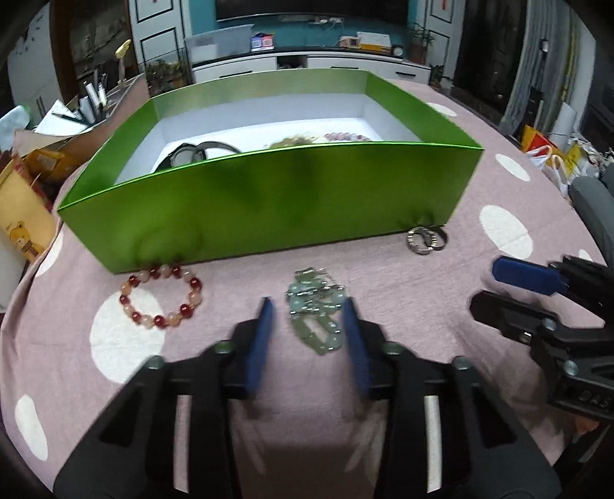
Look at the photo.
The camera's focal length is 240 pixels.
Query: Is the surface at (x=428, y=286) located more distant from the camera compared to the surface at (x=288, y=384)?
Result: Yes.
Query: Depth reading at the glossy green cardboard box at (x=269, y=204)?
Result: 120 millimetres.
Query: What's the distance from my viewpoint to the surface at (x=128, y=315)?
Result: 120 millimetres.
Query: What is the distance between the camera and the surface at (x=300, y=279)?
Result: 140 millimetres.
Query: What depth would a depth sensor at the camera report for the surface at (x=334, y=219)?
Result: 140 millimetres.
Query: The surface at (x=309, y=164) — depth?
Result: 105 millimetres.
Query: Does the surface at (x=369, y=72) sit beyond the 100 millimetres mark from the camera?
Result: Yes.
